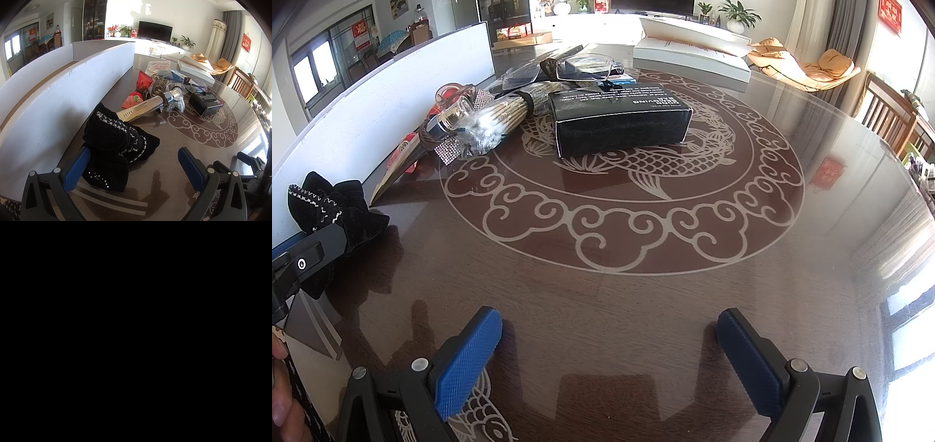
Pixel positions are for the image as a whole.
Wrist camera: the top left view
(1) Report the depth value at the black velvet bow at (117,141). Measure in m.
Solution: 0.099 meters
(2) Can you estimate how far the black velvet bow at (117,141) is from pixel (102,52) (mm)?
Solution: 162 millimeters
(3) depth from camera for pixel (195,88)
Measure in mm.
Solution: 256 millimeters
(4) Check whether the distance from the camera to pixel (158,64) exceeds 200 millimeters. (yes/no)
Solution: yes
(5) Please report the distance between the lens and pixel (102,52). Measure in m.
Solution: 0.161 meters
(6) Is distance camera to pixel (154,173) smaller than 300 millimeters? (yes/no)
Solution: yes
